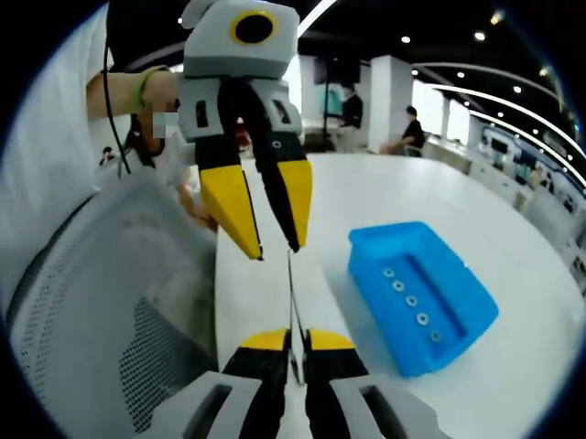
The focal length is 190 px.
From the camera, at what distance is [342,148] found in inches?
83.00

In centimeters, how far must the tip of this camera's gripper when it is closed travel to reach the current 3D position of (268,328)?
6.5

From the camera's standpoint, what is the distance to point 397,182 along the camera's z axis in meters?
0.51

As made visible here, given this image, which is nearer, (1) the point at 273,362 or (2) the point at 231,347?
(1) the point at 273,362

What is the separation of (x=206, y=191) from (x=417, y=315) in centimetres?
22.6

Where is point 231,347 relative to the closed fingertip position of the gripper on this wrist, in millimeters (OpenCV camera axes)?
(-65, 46, 28)

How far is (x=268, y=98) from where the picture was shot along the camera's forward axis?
107mm

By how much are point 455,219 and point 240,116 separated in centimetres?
48.0

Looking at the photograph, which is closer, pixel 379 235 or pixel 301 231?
pixel 301 231

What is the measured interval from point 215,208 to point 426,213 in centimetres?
43.1

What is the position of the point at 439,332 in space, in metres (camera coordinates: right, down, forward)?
(0.158, 0.109, 0.148)

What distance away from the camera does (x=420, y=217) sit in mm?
348

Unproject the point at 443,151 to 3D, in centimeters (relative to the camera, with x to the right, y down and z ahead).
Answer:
(235.3, -131.4, 222.6)

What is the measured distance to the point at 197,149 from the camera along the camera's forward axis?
0.08m

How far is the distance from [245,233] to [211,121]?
68mm

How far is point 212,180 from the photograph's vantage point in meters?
0.08

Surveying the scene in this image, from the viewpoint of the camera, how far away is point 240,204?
8.5 centimetres

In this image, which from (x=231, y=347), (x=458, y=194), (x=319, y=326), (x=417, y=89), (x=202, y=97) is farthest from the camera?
(x=417, y=89)

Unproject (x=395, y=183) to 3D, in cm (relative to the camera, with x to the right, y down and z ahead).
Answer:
(28.5, -14.5, 49.5)

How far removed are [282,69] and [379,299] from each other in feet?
0.69

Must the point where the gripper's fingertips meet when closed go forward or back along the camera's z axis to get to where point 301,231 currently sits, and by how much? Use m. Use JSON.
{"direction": "back", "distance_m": 0.028}

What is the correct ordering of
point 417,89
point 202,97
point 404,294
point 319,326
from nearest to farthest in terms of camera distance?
1. point 202,97
2. point 319,326
3. point 404,294
4. point 417,89

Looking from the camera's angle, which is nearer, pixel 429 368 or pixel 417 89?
pixel 429 368

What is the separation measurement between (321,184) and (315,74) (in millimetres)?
1803

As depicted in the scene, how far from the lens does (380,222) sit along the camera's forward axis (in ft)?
1.08

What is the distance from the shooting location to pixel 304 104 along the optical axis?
11.076ft

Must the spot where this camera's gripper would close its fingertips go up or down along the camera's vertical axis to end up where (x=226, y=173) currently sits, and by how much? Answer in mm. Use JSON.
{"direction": "up", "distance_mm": 90}
